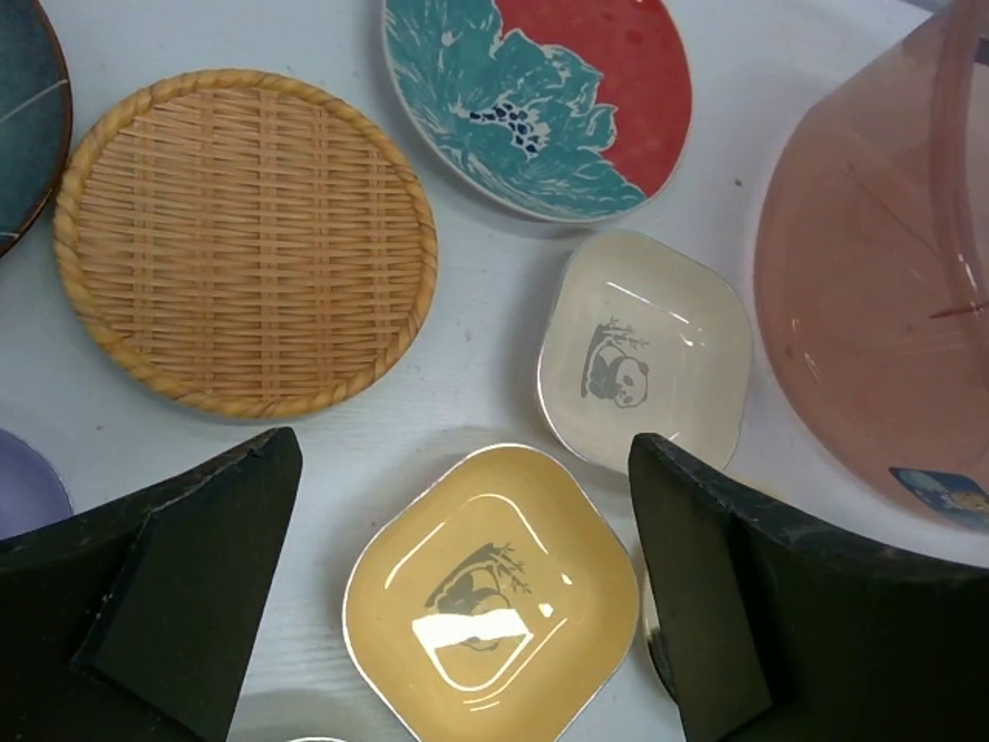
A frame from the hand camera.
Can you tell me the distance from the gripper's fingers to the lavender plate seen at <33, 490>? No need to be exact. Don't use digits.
twenty-two centimetres
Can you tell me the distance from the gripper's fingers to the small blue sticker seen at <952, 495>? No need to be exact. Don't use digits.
thirty-nine centimetres
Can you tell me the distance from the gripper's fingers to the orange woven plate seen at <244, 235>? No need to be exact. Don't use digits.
twenty-one centimetres
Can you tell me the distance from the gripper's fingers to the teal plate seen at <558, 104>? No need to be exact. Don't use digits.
thirty-one centimetres
